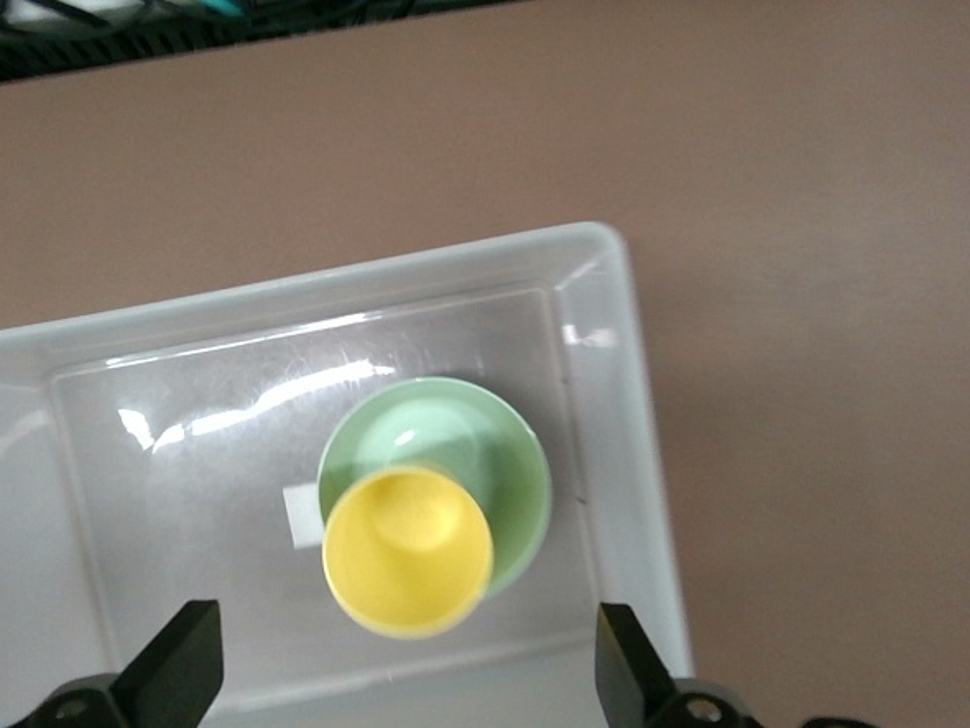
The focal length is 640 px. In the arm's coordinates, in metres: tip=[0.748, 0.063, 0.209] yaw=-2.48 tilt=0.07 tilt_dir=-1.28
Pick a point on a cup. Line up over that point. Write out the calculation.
Cup: at (406, 552)
Where the gripper would land: (423, 505)
Error right in the image ≈ -0.010 m
Error up in the image ≈ -0.025 m
Image right, in the arm's axes = (cos(yaw), sin(yaw)) = (cos(-2.48), sin(-2.48)) = (-0.789, -0.614)
Image up, in the arm's axes = (-sin(yaw), cos(yaw)) = (0.614, -0.789)
Move = error right × image right + error up × image up = -0.010 × (-0.789, -0.614) + (-0.025) × (0.614, -0.789) = (-0.007, 0.026) m
Target = tip + move = (0.748, 0.063) + (-0.007, 0.026) = (0.741, 0.089) m
Length of the move = √((-0.007)² + 0.026²) = 0.027 m
Lined up before moving (within 0.02 m)? 0.027 ≥ 0.02, so no
